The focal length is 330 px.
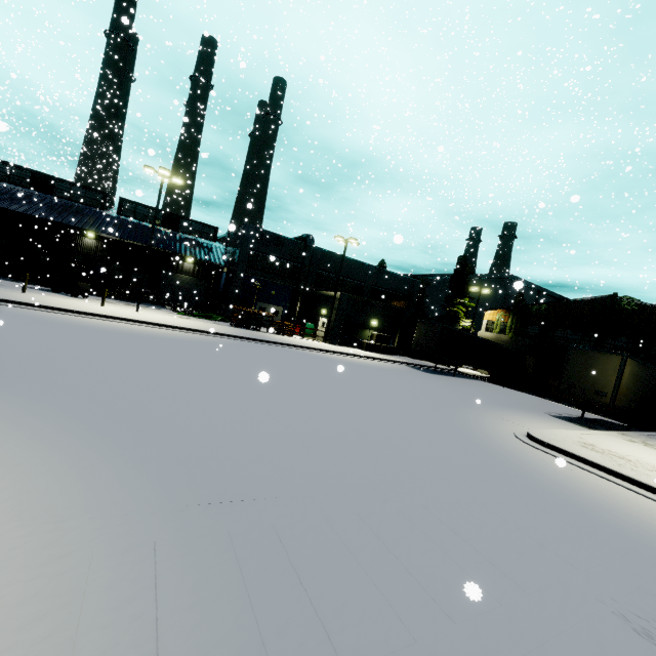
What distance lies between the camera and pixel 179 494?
4609 millimetres

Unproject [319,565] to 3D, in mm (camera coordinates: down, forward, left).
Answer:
(2798, 3867, 103)

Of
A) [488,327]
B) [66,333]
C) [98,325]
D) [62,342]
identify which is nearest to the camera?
[62,342]

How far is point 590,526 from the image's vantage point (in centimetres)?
637

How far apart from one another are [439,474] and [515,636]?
149 inches

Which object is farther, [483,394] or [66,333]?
[483,394]

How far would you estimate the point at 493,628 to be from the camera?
11.5 feet

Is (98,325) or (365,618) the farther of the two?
(98,325)

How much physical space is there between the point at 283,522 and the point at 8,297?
68.2 ft

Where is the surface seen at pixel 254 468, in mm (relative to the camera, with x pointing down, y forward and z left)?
(2472, 5754, 1286)

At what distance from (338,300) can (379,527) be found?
2629cm

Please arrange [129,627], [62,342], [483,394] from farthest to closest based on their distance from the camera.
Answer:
[483,394]
[62,342]
[129,627]

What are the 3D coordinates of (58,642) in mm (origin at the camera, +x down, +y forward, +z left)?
(2413, 2520, 2067)

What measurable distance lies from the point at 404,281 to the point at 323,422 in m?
38.1

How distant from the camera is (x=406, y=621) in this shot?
3367 mm

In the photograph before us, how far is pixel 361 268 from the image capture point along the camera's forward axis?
4094cm

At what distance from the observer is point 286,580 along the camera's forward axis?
11.6 feet

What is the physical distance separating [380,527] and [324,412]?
5197 millimetres

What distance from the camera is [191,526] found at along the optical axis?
13.3 feet

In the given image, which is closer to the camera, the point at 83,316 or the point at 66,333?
the point at 66,333

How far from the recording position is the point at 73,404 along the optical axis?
266 inches

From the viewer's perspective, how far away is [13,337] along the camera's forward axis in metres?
10.8

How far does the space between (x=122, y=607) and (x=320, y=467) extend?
381cm
